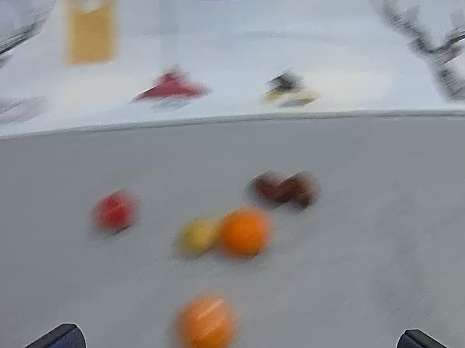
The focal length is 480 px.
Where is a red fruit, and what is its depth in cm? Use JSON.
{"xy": [115, 212], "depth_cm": 37.8}
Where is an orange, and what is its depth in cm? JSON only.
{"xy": [247, 226], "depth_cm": 35.9}
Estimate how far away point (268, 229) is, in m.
0.39
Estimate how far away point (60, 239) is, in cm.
37.8
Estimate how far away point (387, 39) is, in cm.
60.0
